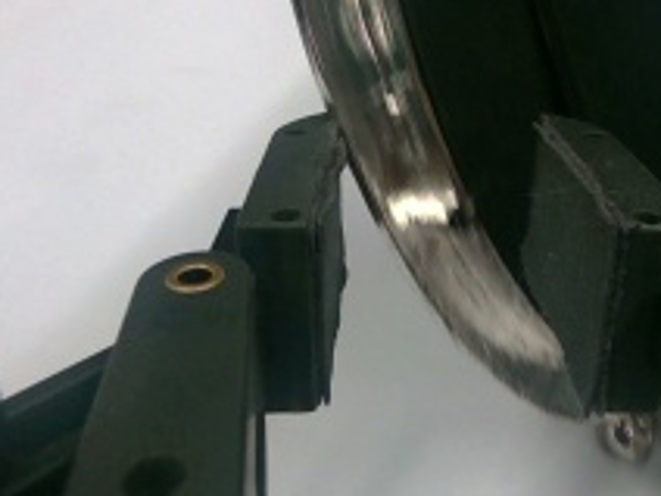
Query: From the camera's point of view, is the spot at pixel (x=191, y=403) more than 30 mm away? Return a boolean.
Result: True
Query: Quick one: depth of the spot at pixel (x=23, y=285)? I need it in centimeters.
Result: I'd estimate 21 cm.
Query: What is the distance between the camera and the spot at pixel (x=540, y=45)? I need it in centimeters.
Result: I'd estimate 11 cm.
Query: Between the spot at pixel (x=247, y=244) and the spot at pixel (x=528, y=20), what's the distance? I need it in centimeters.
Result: 6 cm or so.
